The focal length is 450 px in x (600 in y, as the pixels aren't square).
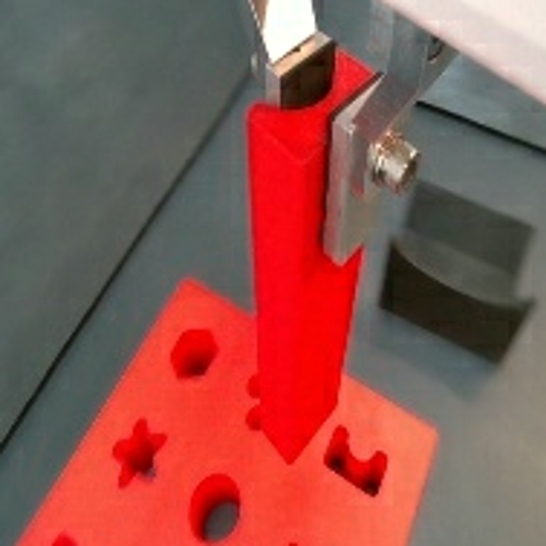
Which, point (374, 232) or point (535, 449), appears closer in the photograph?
point (535, 449)

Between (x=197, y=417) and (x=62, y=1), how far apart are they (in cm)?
28.6

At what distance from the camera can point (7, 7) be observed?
362 mm

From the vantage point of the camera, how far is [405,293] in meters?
0.402

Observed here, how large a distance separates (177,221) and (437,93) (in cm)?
32.9

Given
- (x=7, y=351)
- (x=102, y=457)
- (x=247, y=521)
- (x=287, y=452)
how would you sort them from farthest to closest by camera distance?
(x=7, y=351), (x=102, y=457), (x=247, y=521), (x=287, y=452)

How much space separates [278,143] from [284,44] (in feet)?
0.067

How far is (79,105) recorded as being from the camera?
0.417 metres

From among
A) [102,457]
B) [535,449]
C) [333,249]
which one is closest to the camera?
[333,249]

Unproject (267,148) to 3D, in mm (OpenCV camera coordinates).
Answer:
(-2, -27, 134)

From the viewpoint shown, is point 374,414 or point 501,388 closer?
point 374,414

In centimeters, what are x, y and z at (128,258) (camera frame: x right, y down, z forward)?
(-14.9, -1.1, 47.6)

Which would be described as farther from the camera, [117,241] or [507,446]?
[117,241]

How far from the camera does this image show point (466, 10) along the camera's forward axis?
0.235ft

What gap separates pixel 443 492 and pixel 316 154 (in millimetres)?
297

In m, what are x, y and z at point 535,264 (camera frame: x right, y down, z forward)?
(0.266, -0.007, 0.445)

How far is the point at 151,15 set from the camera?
1.534 ft

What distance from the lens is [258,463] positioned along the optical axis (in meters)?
0.320

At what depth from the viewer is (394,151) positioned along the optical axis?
11.5cm

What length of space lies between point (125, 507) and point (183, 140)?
1.044ft

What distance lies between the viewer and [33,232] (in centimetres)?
39.5

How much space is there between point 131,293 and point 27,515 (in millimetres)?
171

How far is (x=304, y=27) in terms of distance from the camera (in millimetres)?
133
